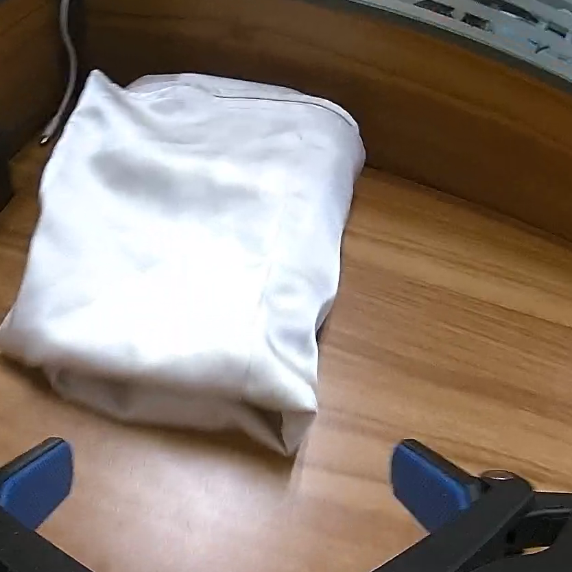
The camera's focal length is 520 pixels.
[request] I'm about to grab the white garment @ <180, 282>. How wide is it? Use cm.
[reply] Approx. 17.0 centimeters.
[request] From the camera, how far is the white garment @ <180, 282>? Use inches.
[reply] Approx. 9.8 inches.
